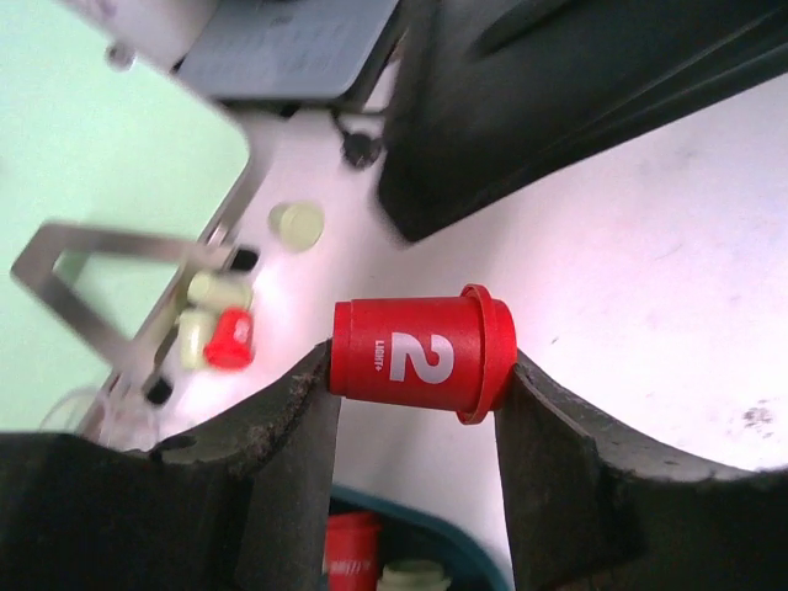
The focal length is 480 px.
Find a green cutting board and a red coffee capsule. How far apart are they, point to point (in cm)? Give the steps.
Green cutting board: at (107, 147), depth: about 35.5 cm
Red coffee capsule: at (441, 353), depth: about 11.3 cm
Difference across the image: about 25.7 cm
Depth difference = 35.5 - 11.3 = 24.2 cm
Distance = sqrt(difference across the image^2 + depth difference^2) = sqrt(25.7^2 + 24.2^2) = 35.3 cm
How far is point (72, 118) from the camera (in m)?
0.344
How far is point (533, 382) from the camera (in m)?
0.108
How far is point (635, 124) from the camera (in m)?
0.076
